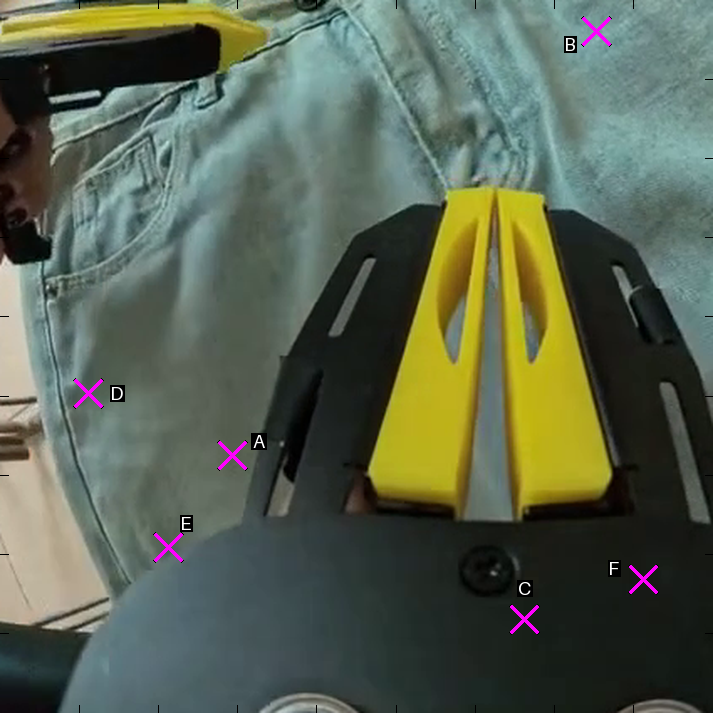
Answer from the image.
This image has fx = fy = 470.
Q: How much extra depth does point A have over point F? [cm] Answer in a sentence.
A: From the viewpoint, point A is farther than point F by approximately 20.1 cm.
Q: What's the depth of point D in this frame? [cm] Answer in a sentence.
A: The estimated depth of point D from the camera is 28.1 cm.
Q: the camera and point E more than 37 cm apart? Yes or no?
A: no
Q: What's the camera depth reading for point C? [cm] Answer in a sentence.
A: In this image, the depth of point C is roughly 4.9 cm.
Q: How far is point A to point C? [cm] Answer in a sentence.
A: The real-world distance between point A and point C is approximately 21.6 cm.
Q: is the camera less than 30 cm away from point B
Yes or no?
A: yes
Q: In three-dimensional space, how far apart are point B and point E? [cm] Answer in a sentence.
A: In the real scene, point B and point E are separated by 36.5 cm, point to point.
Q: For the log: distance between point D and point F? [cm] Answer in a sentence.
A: The actual distance between point D and point F is close to 30.6 cm.
